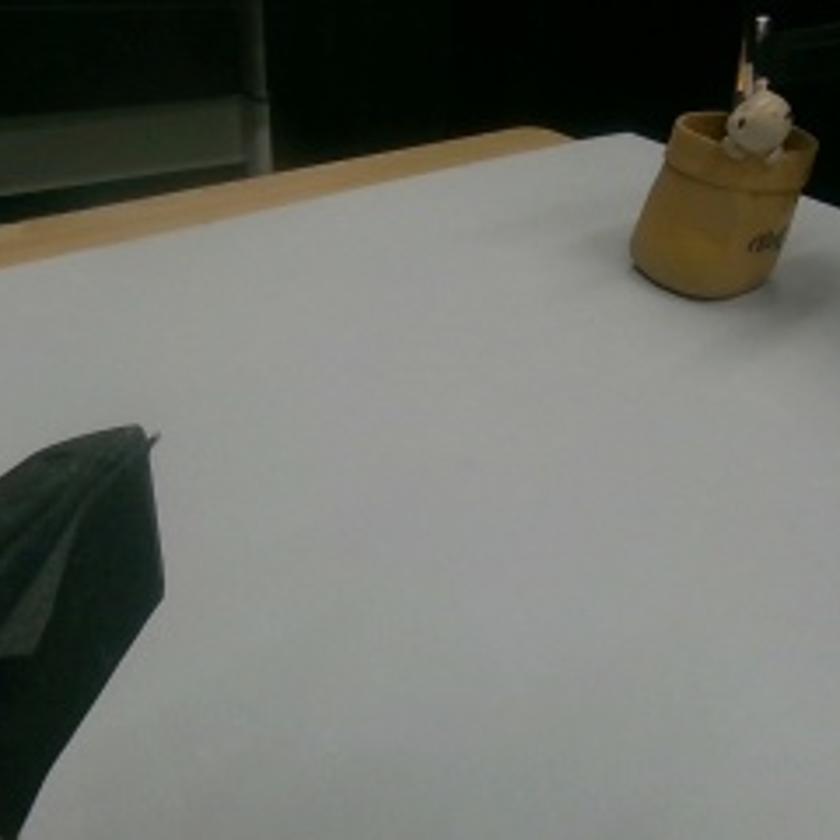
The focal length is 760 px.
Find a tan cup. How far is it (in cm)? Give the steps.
Position in the image: (722, 201)
Opposite edges: (654, 178), (785, 229)
Size in pixels = sqrt((785 - 654)^2 + (229 - 178)^2) = 141 px
True size: about 7.1 cm
Distance = focal length * true size / size in pixels = 760 * 7.1 / 141 = 38.3 cm
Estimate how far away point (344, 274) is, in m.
0.394
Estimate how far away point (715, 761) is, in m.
0.193
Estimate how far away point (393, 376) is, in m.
0.322
